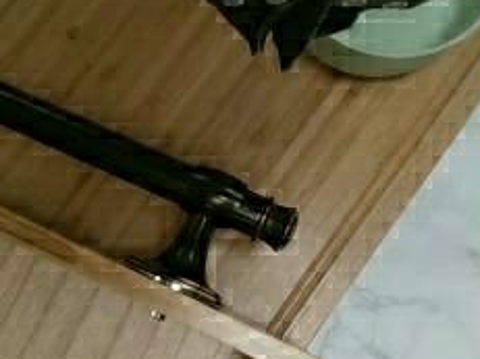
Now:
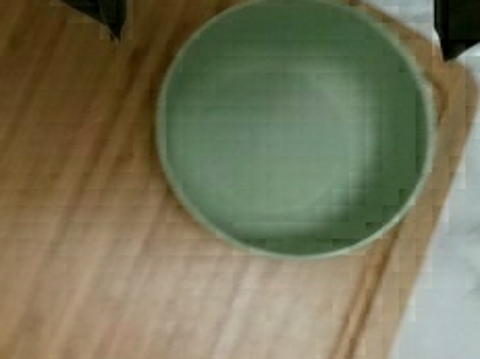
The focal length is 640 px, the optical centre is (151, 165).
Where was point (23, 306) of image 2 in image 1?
[151, 88]
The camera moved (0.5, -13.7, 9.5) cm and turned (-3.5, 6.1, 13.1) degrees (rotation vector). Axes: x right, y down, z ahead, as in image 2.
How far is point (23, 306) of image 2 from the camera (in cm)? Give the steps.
In image 1: (151, 88)
Lens distortion: small
With the camera's turn undone = (151, 88) rotated by (3.5, -6.1, -13.1) degrees = (61, 57)
Disparity in y = 57 − 306 = -249 px
Pixels from centre = 57 − 165 = -108 px
Depth = (focal length × move down − pixels from centre × move ahead) / disparity = (640 × (-13.7) − (-108) × 9.5) / (-249) = (-8768 − (-1026)) / (-249) = -7742 / (-249) = 31.1 cm
